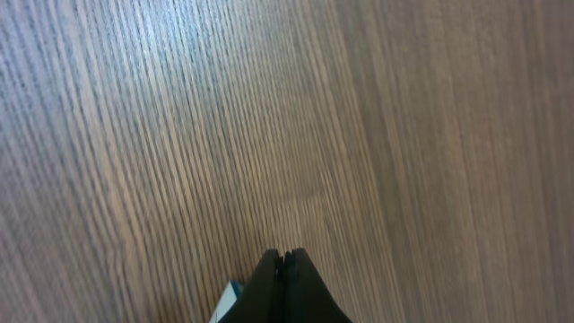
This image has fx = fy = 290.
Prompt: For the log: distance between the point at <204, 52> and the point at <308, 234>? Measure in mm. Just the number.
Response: 99

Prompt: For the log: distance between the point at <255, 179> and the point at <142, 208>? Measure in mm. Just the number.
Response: 49

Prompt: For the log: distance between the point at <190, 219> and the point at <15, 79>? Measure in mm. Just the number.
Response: 81

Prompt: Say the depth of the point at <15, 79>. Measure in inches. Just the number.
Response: 4.1

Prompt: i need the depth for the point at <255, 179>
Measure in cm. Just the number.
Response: 13.6

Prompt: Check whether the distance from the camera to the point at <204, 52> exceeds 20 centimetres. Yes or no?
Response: No.

